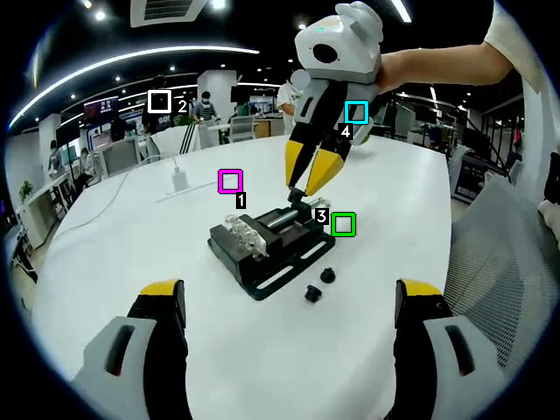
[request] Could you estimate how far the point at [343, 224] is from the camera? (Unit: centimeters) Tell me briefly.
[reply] 31.6 cm from the camera.
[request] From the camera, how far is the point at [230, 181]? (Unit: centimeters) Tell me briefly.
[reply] 50.8 cm from the camera.
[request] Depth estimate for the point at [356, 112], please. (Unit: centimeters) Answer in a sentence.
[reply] That's 14.8 cm.
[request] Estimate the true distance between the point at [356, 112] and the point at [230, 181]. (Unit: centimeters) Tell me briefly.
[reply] Approximately 42.6 cm.
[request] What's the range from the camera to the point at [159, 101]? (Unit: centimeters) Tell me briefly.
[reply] Approximately 169.5 cm.
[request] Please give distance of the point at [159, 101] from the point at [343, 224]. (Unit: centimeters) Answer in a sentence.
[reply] My estimate is 263.1 cm.
